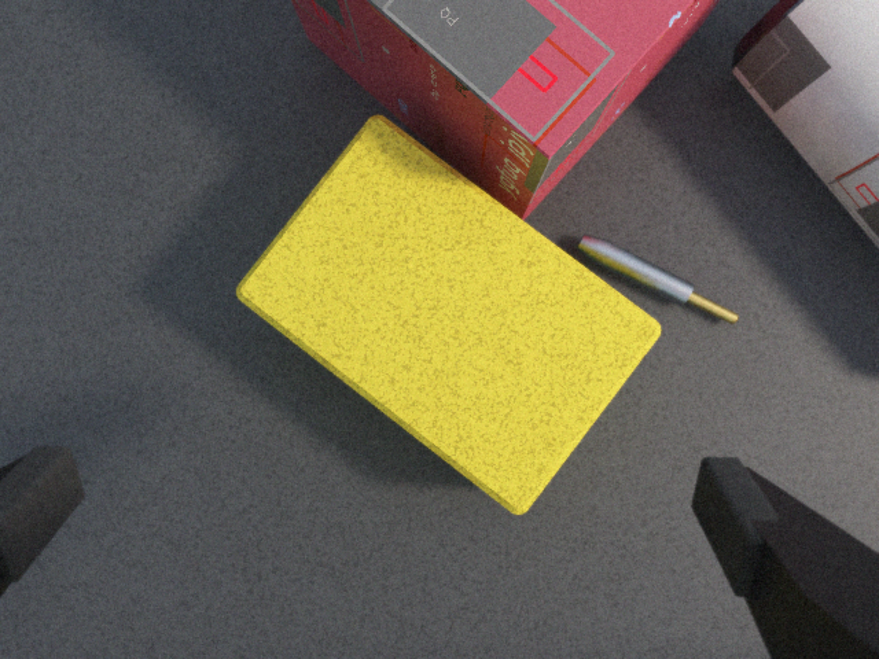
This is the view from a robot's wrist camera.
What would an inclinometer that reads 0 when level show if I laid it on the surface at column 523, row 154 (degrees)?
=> 90°
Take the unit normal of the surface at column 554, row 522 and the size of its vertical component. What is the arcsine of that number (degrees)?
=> 90°
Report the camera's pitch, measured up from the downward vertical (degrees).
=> 4°
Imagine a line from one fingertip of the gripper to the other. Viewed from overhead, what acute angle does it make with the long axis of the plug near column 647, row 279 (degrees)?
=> 27°
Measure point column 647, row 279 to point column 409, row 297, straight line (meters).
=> 0.082 m
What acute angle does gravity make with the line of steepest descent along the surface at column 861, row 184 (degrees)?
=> 9°
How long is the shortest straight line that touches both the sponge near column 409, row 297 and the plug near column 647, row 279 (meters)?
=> 0.011 m
